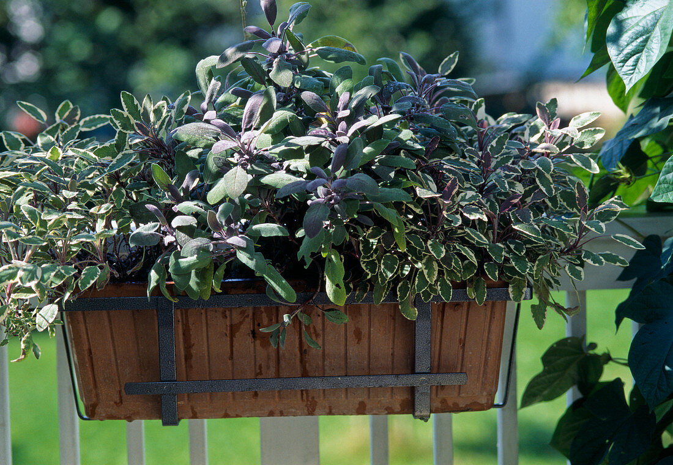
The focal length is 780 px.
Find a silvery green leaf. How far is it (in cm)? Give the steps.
Position in the image: (340, 55)
Edge pixels: (316, 51), (365, 60)
Size in the image = sqrt((365 - 316)^2 + (60 - 51)^2) = 50 px
Real size ≈ 5.5 cm
Distance = focal length * real size / size in the image = 780 * 5.5 / 50 = 85.8 cm
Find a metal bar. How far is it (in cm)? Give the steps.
Position in the image: (255, 301)
Edge pixels: (66, 304), (531, 294)
Size in the image = sqrt((531 - 66)^2 + (304 - 294)^2) = 465 px
Real size ≈ 52.0 cm
Distance = focal length * real size / size in the image = 780 * 52.0 / 465 = 87.2 cm
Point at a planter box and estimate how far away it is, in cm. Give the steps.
Position in the image: (254, 356)
Edge pixels: (72, 356), (499, 356)
Size in the image = 499 - 72 = 427 px
Real size ≈ 49.9 cm
Distance = focal length * real size / size in the image = 780 * 49.9 / 427 = 91.2 cm
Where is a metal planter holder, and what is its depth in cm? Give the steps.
Position in the image: (277, 385)
Edge pixels: (65, 344), (513, 355)
Size in the image = sqrt((513 - 65)^2 + (355 - 344)^2) = 448 px
Real size ≈ 51.3 cm
Distance = focal length * real size / size in the image = 780 * 51.3 / 448 = 89.3 cm
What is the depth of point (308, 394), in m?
0.923
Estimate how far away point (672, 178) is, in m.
0.897
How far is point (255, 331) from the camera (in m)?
0.897
